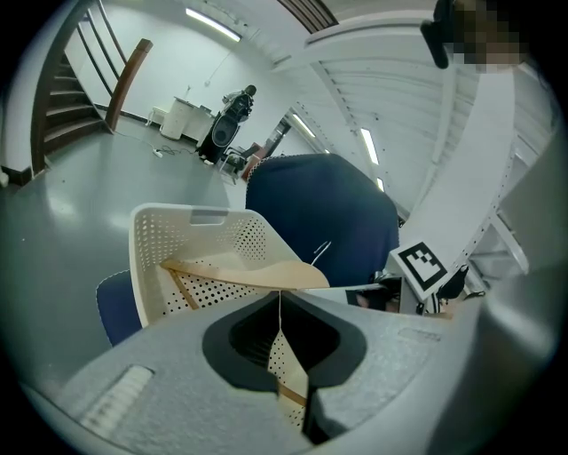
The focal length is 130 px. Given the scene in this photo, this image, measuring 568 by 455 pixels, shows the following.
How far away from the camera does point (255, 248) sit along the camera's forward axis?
0.327m

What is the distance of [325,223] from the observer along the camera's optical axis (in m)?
0.316

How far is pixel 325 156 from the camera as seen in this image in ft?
1.115

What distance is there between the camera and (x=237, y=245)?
337 millimetres

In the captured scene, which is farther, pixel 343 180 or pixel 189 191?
pixel 189 191

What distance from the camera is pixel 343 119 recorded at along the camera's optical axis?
2540 millimetres

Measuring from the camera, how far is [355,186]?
0.317 m

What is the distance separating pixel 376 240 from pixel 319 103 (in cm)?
407.9

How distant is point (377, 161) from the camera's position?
8.623 feet

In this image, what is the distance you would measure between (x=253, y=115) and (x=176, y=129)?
178.8 cm

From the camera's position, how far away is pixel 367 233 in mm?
294

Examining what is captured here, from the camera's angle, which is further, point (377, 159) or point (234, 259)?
point (377, 159)

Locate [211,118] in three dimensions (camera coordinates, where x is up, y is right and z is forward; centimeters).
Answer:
(224.3, -146.4, 218.3)

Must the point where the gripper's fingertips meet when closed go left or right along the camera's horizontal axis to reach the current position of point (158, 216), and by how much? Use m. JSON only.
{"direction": "left", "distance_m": 0.186}

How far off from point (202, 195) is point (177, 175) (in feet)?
1.392

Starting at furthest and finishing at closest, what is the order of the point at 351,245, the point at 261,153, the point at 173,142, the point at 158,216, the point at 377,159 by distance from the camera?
the point at 261,153 → the point at 377,159 → the point at 173,142 → the point at 351,245 → the point at 158,216

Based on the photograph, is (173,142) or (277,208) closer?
(277,208)

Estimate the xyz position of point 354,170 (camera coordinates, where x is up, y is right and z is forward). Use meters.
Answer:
(0.152, 0.201, 0.328)

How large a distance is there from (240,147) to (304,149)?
11.807 feet

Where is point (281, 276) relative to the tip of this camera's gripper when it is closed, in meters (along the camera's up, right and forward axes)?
(-0.023, -0.008, 0.082)

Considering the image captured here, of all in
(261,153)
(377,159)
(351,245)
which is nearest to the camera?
(351,245)

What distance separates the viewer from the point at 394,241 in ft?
0.911

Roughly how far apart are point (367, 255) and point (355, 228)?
0.072m

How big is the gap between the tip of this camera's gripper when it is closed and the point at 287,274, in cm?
8.6

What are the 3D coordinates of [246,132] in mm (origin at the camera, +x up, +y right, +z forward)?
(2309, -877, 2900)

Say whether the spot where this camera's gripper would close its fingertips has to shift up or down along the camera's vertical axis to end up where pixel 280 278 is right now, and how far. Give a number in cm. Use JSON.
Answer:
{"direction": "down", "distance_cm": 2.5}

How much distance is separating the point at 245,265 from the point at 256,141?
3.724 meters
